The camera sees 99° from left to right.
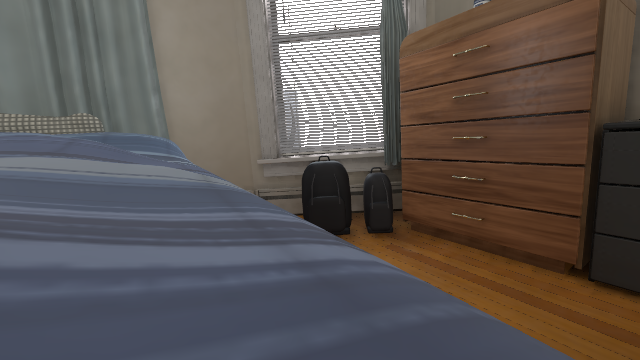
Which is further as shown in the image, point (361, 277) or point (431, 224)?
point (431, 224)

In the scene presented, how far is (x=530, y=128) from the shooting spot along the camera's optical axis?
1054 mm

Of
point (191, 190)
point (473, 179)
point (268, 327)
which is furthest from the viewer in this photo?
point (473, 179)

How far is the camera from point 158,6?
5.372 ft

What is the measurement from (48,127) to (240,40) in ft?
3.989

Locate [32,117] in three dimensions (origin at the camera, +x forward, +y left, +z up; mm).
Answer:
(1162, 1221, 265)

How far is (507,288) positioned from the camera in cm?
99.8

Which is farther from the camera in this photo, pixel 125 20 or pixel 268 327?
pixel 125 20

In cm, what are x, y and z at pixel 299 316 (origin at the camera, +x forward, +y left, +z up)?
(6.8, 0.5, -3.4)

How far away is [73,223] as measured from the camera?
116mm

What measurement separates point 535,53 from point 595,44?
0.160 meters

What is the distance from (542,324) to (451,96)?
95.2 cm

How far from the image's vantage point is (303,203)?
164.3 cm

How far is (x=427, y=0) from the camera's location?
178.9 centimetres

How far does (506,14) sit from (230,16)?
1631 mm

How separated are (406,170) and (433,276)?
63.9 cm

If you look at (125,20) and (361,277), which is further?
(125,20)

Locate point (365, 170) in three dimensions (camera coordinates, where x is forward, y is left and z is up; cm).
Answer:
(197.7, -32.9, 6.9)

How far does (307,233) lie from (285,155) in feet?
6.563

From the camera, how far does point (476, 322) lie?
0.256 ft

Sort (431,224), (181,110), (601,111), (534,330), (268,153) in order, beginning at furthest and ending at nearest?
(268,153), (181,110), (431,224), (601,111), (534,330)

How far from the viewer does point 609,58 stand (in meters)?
0.942

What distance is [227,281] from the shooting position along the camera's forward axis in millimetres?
82
